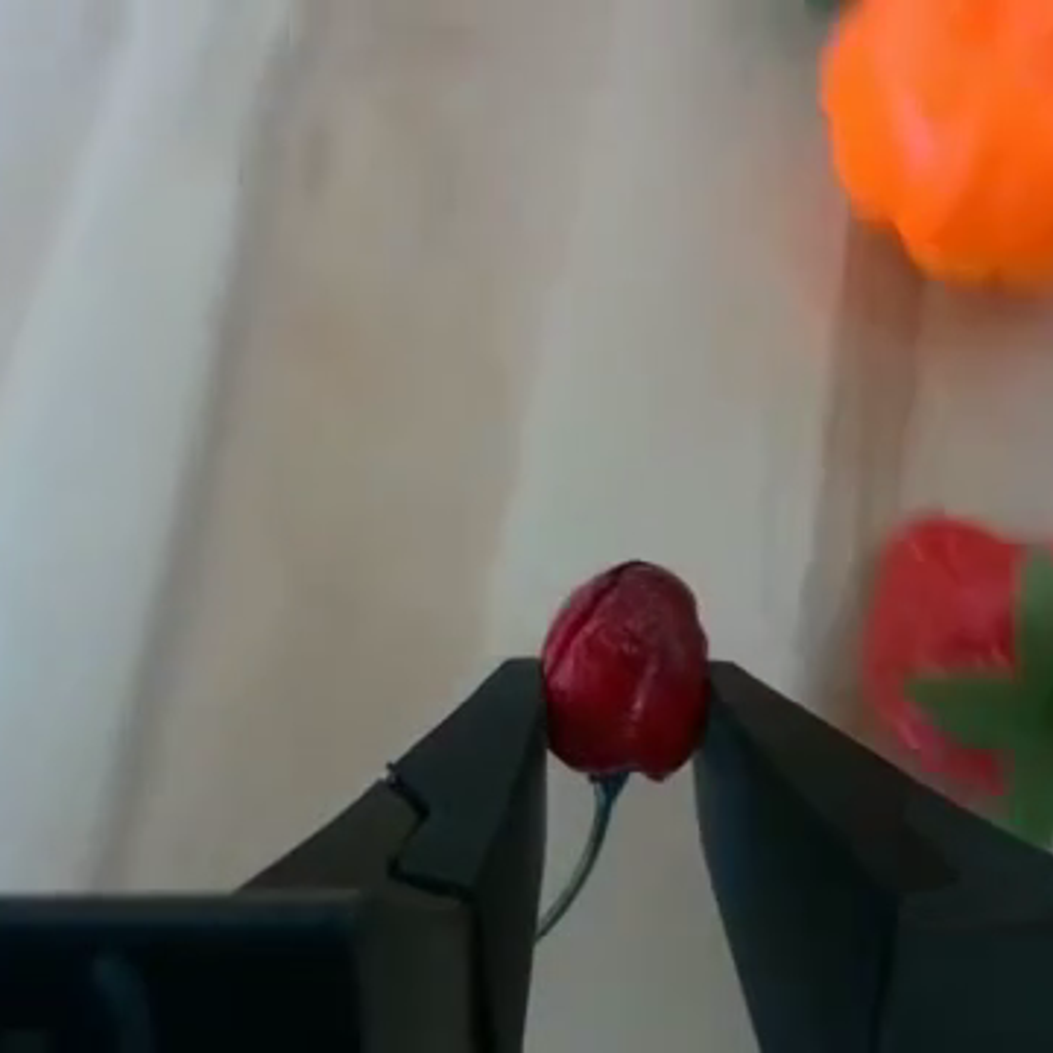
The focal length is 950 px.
Please tell me the depth of the red cherry near (624,644) as seen from the camera. Use a full sentence.

From the lens, the red cherry near (624,644) is about 3.7 inches away.

The red cherry near (624,644) — how wide is it in reality? Use a full sentence.

To fit around the red cherry near (624,644), the fingers should spread 0.6 inches.

How far are the strawberry near (1013,682) and the red cherry near (624,644) from each other? Use a full sentence.

Measured in 3D, the distance from the strawberry near (1013,682) to the red cherry near (624,644) is 1.7 inches.

